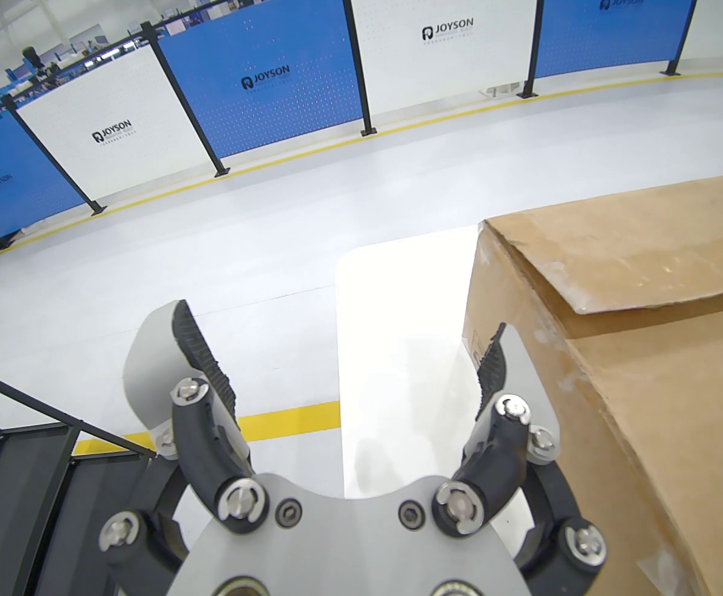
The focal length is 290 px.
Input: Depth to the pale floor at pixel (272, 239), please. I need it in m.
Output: 1.722
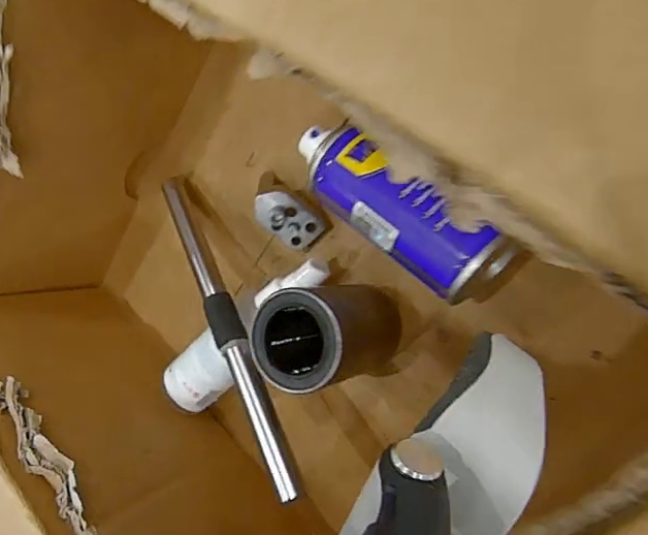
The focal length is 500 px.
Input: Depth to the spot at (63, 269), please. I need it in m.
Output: 0.334
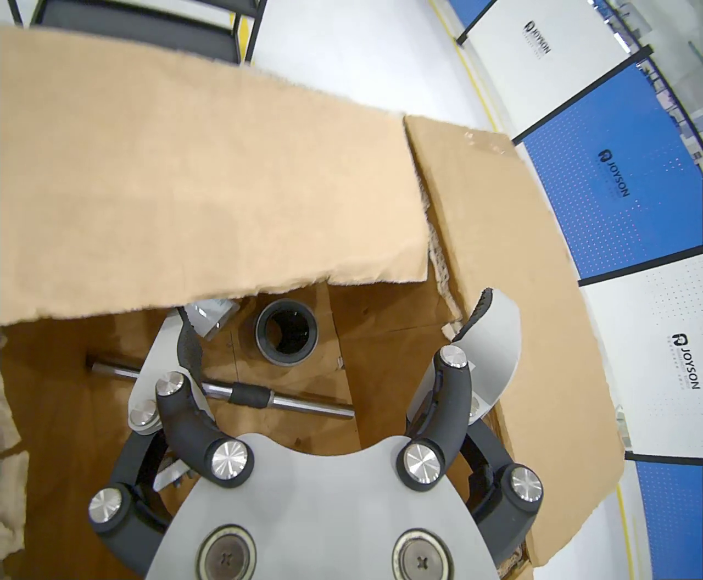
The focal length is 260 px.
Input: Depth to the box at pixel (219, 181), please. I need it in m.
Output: 0.122
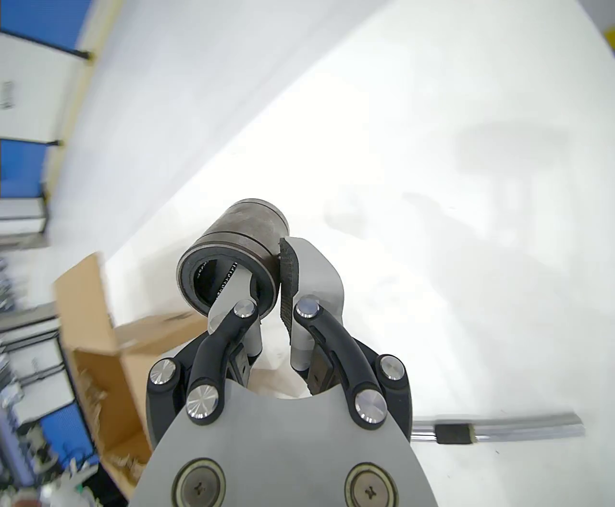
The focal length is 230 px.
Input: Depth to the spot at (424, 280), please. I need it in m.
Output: 0.223
